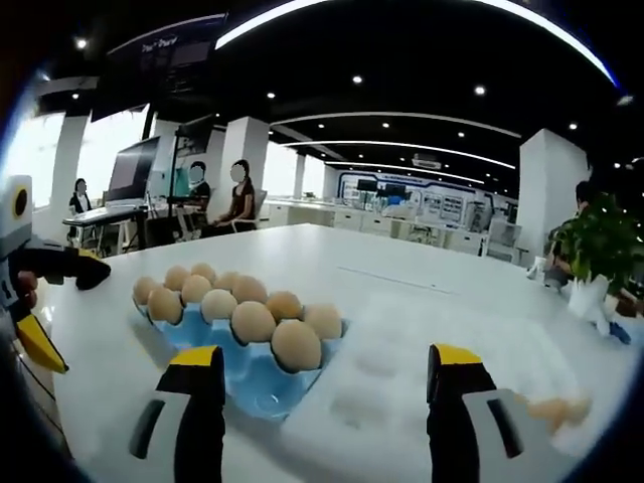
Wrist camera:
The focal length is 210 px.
The depth of pixel <278, 133> is 5.3 meters.
Between pixel <462, 124> and pixel <321, 153>, the object deeper in the scene is pixel <321, 153>.
By my estimate, pixel <305, 216> is 3.4 meters from the camera.
Pixel <327, 110> is more remote from the camera than pixel <391, 309> by 3.4 meters.
The distance from the camera to pixel <223, 177> is 4.2 meters.
From pixel <305, 216> to pixel <278, 133> it is 3.5 meters.
